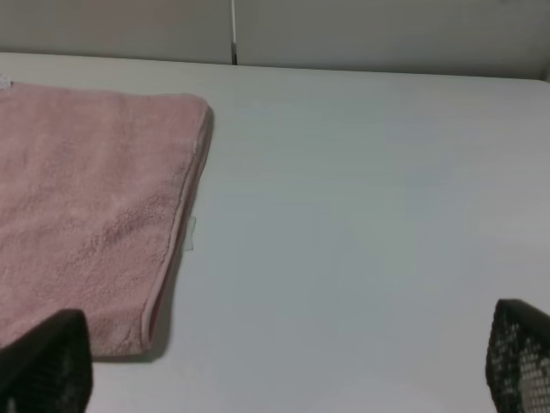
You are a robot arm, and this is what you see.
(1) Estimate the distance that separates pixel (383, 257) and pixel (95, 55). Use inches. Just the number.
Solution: 18.0
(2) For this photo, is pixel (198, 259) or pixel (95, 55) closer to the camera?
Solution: pixel (198, 259)
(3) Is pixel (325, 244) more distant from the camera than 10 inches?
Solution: Yep
